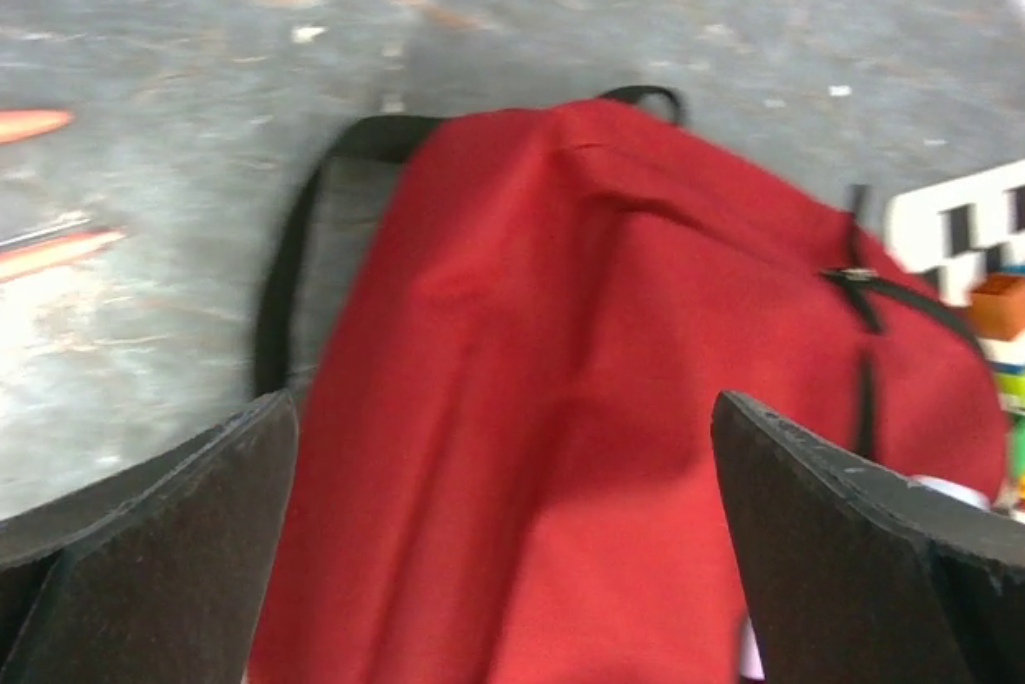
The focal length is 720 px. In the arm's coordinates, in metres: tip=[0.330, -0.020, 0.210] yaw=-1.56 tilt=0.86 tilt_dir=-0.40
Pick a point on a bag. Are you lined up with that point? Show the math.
Bag: at (595, 335)
Spot straight below the gripper: (360, 336)
Offset right in the image ~ 0.080 m
Offset up in the image ~ -0.001 m
Image right, in the arm's axes = (cos(yaw), sin(yaw)) = (cos(-1.56), sin(-1.56)) = (0.011, -1.000)
Image up, in the arm's axes = (-sin(yaw), cos(yaw)) = (1.000, 0.011)
Move = offset right * image right + offset up * image up = 0.080 * (0.011, -1.000) + (-0.001) * (1.000, 0.011) = (0.000, -0.080) m
New position = tip + move = (0.330, -0.020) + (0.000, -0.080) = (0.330, -0.100) m
Length of the move = sqrt(0.000**2 + (-0.080)**2) = 0.080 m
Lined up (within 0.02 m)? 0.080 >= 0.02, so no
